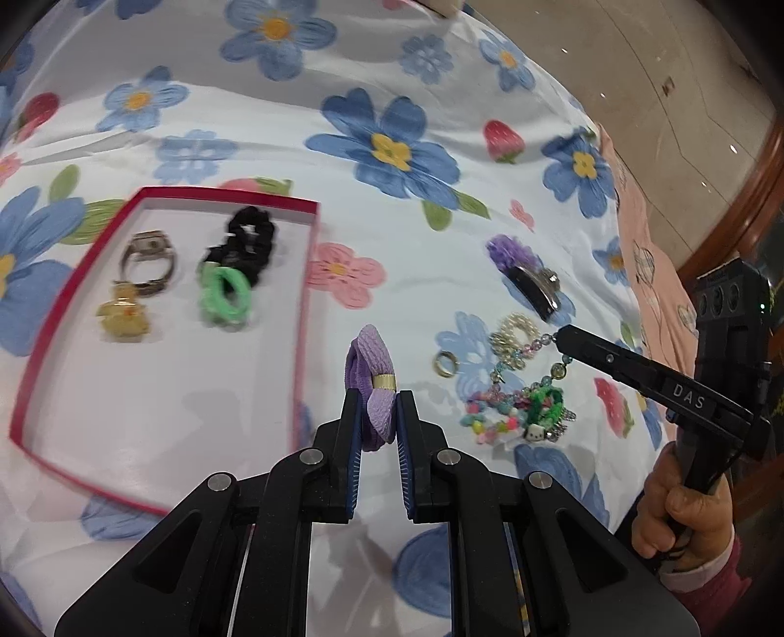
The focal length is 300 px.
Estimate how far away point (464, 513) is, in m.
0.058
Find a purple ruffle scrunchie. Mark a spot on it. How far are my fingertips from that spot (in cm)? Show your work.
Where the fingertips would meet: at (377, 401), depth ≈ 13.1 cm
Purple ruffle scrunchie: at (368, 361), depth ≈ 12.8 cm
Ahead = object depth − fingertip depth = 12.8 − 13.1 = -0.3 cm
Right of the fingertips ≈ -0.4 cm
Down from the fingertips ≈ -1.8 cm
Straight-line distance = √(ahead² + right² + down²) = √((-0.3)² + (-0.4)² + (-1.8)²) = 1.9 cm
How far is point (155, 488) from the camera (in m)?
0.124
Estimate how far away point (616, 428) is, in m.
0.297
